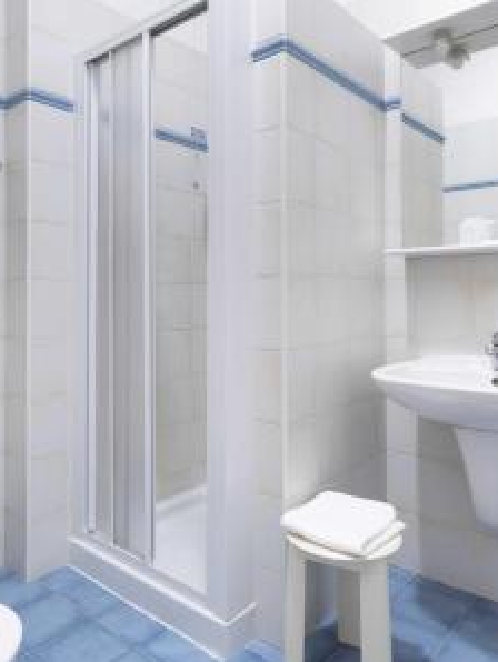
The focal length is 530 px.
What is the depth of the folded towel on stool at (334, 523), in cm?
133.0
